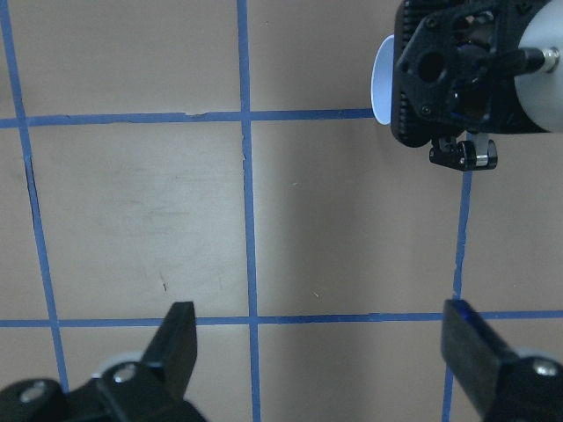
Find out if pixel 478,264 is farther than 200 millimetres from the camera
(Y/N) Y
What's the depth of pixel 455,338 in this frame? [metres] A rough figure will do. Roughly 0.13 metres.
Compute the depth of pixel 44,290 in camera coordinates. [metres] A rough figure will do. 0.48 metres or so.
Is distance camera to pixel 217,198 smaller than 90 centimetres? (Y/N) Y
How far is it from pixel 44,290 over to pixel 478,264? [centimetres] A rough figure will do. ~50 centimetres
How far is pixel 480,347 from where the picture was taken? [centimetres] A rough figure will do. The camera is 11 centimetres from pixel 480,347.
